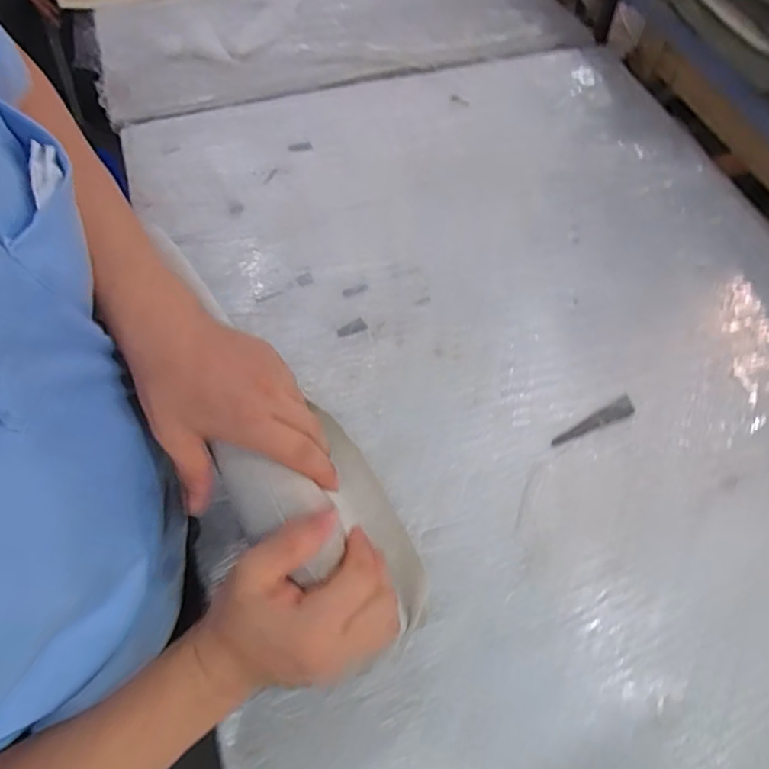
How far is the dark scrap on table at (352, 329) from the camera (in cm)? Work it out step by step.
Edges: (337, 336), (366, 323)
Actual span ≈ 5.4 cm
Span in the image = sqrt((366 - 337)^2 + (336 - 323)^2) = 32 px
Focal length ≈ 530 px
Distance = focal length * actual span / span in the image = 530 * 5.4 / 32 = 89.4 cm
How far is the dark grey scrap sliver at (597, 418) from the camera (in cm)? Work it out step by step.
Edges: (551, 446), (631, 400)
Actual span ≈ 14.6 cm
Span in the image = sqrt((631 - 551)^2 + (446 - 400)^2) = 92 px
Distance = focal length * actual span / span in the image = 530 * 14.6 / 92 = 84.1 cm
